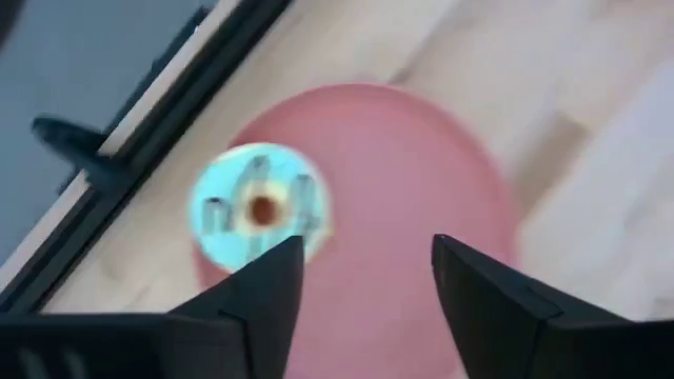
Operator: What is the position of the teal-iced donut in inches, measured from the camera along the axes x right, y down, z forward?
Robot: (-1.9, 0.3, 8.0)
